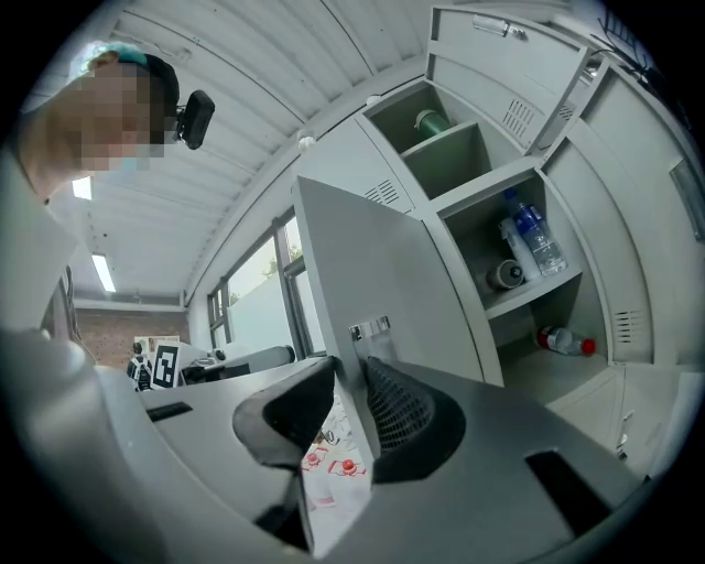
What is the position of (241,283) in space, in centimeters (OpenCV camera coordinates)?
(-166.8, 6.5, 223.2)

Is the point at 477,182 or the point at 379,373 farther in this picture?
the point at 477,182

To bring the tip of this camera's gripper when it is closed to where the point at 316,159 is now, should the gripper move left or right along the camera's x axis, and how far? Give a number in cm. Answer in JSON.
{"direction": "left", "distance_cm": 11.5}

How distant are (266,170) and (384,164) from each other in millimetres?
1516

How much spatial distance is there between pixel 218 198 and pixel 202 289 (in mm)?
2161

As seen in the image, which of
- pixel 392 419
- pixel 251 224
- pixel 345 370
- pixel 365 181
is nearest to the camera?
pixel 392 419

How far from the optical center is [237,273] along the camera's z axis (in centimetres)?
234.5

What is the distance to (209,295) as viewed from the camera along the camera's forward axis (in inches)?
112.69

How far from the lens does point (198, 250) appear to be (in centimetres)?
204.4

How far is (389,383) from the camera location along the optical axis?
7.8 centimetres

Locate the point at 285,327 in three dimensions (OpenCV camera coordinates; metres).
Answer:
(-0.672, 0.486, 1.568)

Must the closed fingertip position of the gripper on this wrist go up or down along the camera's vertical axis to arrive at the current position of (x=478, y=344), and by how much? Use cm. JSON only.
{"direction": "down", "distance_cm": 5.8}

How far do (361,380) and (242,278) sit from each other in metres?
2.691

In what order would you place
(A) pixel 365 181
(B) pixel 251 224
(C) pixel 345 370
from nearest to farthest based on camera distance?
(C) pixel 345 370, (A) pixel 365 181, (B) pixel 251 224

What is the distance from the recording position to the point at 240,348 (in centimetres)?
114.9

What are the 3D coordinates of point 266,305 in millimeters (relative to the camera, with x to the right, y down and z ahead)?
(-1007, 306, 1791)

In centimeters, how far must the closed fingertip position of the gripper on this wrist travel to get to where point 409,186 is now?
35.6

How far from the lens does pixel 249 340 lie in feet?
6.360

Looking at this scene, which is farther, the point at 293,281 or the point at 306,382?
the point at 293,281

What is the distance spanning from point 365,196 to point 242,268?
2535 mm

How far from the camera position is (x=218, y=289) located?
269.6 cm

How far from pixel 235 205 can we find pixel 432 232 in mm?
2110

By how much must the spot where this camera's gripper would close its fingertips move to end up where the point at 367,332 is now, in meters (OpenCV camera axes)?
(0.018, -0.014, 0.014)

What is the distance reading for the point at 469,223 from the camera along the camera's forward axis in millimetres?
413

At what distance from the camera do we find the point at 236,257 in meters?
2.167

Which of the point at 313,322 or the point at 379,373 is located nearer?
the point at 379,373

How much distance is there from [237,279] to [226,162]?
5.691 ft
